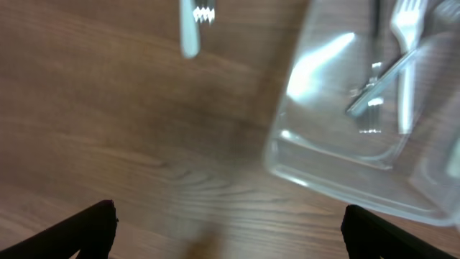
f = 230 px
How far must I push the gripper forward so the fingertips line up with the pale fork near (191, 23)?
242 mm
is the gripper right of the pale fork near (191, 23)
yep
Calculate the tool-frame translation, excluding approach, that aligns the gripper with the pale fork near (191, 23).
48 mm left; 64 mm up
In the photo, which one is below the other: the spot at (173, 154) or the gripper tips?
the gripper tips
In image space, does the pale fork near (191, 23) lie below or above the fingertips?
above
